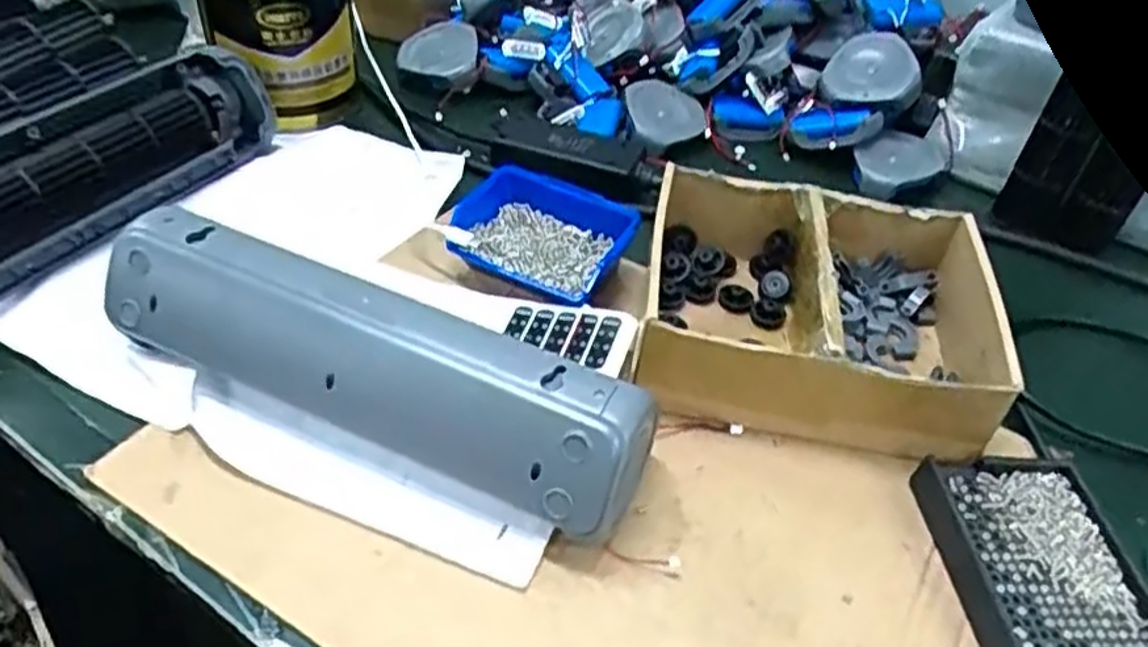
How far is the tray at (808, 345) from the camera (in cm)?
51.2
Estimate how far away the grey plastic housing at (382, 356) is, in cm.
42.8
